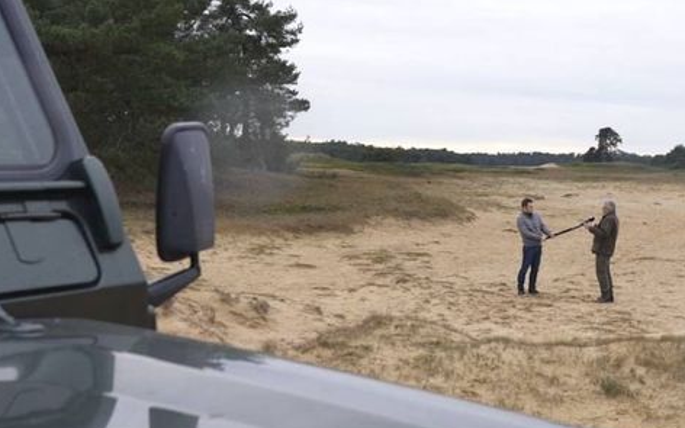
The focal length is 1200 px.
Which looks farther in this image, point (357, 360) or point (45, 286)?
point (357, 360)

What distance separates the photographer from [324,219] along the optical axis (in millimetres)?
26984

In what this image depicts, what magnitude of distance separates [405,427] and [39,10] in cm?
2279

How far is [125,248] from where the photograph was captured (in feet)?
7.54

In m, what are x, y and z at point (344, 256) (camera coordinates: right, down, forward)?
(0.05, 0.80, 22.75)

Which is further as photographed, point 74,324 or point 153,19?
point 153,19

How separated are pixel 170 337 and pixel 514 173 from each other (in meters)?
75.0

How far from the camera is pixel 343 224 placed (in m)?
26.9

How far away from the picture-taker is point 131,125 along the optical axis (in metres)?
24.7

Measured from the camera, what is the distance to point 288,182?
1406 inches

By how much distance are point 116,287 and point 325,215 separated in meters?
25.7

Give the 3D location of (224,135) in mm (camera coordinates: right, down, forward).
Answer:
(-3327, -2222, 34760)

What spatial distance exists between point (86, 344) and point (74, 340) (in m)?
0.04

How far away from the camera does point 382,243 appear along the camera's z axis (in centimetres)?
2598

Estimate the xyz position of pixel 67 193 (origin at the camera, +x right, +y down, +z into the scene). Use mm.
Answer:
(-501, -36, 2269)

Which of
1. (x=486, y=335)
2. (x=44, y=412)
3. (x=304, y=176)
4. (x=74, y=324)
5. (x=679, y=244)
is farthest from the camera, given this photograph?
(x=304, y=176)

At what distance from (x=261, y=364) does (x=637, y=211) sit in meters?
41.1

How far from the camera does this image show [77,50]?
72.3ft

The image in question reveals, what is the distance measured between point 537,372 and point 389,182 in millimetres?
35792

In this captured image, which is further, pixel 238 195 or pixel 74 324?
pixel 238 195

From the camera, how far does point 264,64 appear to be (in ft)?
115

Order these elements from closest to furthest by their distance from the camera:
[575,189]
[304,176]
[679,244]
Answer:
1. [679,244]
2. [304,176]
3. [575,189]

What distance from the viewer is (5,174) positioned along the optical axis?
2.23 metres
